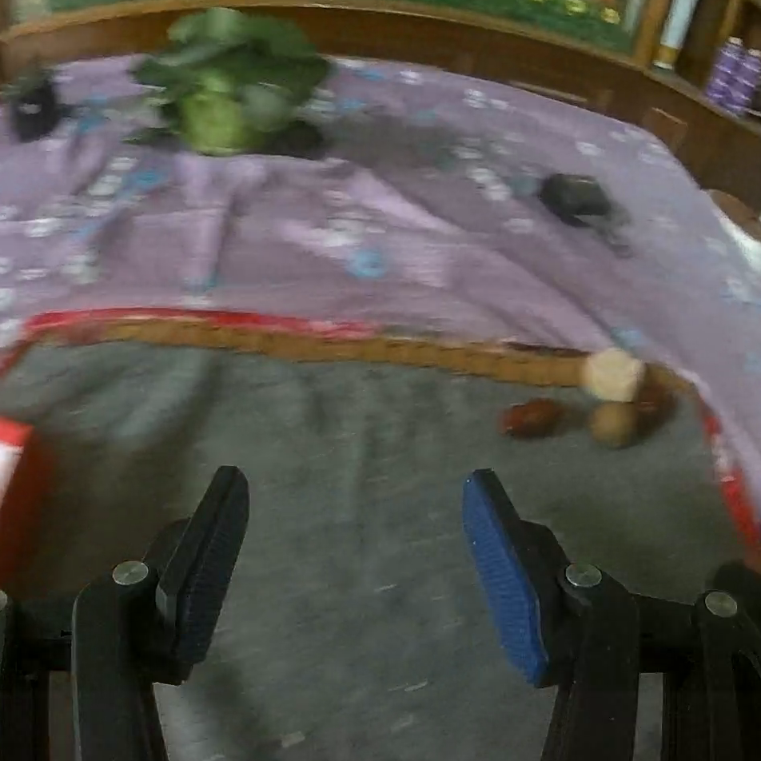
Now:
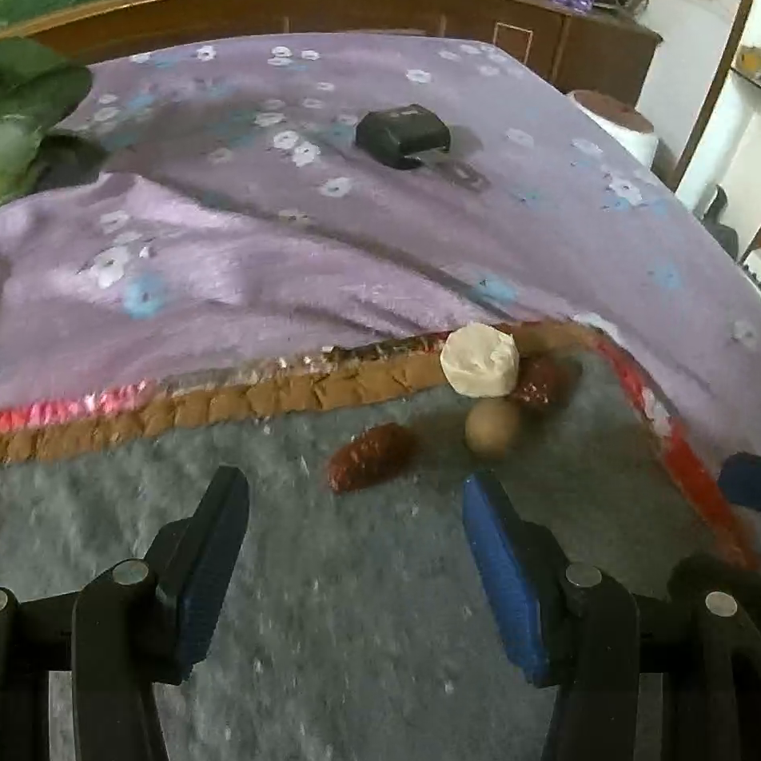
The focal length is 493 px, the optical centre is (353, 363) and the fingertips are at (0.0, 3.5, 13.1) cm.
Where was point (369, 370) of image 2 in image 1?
[535, 361]
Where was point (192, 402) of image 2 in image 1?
[404, 347]
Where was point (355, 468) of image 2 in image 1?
[516, 424]
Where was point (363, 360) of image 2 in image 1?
[531, 354]
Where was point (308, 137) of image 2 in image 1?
[501, 179]
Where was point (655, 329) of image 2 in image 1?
[736, 397]
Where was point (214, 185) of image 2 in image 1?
[424, 195]
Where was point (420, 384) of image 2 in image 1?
[567, 381]
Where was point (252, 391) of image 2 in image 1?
[450, 352]
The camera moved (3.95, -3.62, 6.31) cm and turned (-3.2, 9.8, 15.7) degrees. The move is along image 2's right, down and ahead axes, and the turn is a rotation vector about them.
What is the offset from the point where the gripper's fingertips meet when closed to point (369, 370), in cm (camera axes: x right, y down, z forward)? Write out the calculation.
In image 1: (535, 361)
Lens distortion: small
Corrected for the turn = (535, 361) rotated by (3.2, -9.8, -15.7) degrees = (435, 298)
Parallax in y = 298 - 370 = -72 px
Pixels from centre = 298 - 363 = -65 px
Depth = (focal length · move down - pixels from centre · move ahead) / parallax = (493 · (-3.62) - (-65) · 6.31) / (-72) = (-1784.66 - (-410.15)) / (-72) = -1374.51 / (-72) = 19.1 cm
Right of the camera = (x - centre x) · depth / focal length = (369 - 353) · 19.1 / 493 = 0.6 cm
Down from the camera = (y - centre y) · depth / focal length = (370 - 363) · 19.1 / 493 = 0.3 cm
Offset = (right, down, depth) - fingertips = (0.6, 0.3, 19.1) - (0.0, 3.5, 13.1) = (0.6, -3.2, 6.0) cm
Between the fingers? no
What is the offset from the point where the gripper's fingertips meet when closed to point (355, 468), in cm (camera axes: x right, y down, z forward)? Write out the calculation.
In image 1: (516, 424)
Lens distortion: small
Corrected for the turn = (516, 424) rotated by (3.2, -9.8, -15.7) degrees = (433, 361)
Parallax in y = 361 - 468 = -107 px
Pixels from centre = 361 - 363 = -2 px
Depth = (focal length · move down - pixels from centre · move ahead) / parallax = (493 · (-3.62) - (-2) · 6.31) / (-107) = (-1784.66 - (-12.62)) / (-107) = -1772.04 / (-107) = 16.6 cm
Right of the camera = (x - centre x) · depth / focal length = (355 - 353) · 16.6 / 493 = 0.1 cm
Down from the camera = (y - centre y) · depth / focal length = (468 - 363) · 16.6 / 493 = 3.5 cm
Offset = (right, down, depth) - fingertips = (0.1, 3.5, 16.6) - (0.0, 3.5, 13.1) = (0.1, 0.0, 3.5) cm
Between the fingers? no
